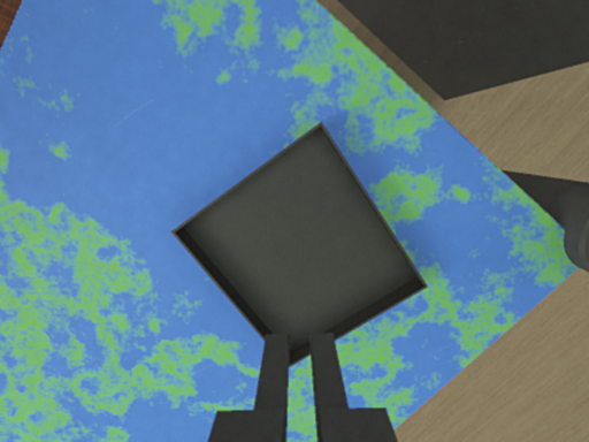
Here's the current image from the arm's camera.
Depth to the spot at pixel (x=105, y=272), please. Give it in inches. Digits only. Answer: 12
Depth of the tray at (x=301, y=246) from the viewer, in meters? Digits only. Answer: 0.30
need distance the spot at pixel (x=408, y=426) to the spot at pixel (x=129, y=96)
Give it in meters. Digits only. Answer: 1.75
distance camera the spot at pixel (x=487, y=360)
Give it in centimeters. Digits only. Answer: 131
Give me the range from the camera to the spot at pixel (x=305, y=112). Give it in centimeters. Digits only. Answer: 27
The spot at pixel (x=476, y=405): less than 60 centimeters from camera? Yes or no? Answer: No
